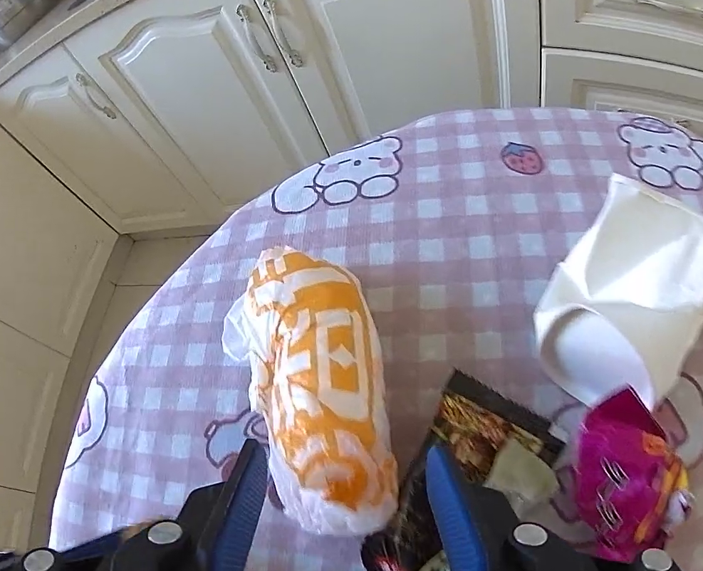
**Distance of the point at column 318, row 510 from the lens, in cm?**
12.6

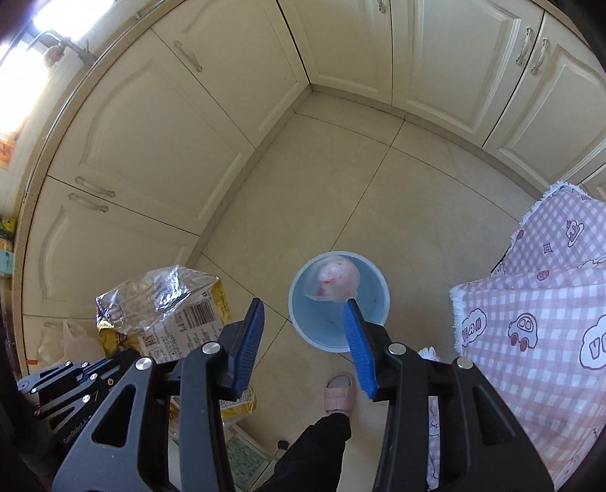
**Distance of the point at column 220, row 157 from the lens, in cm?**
76.7

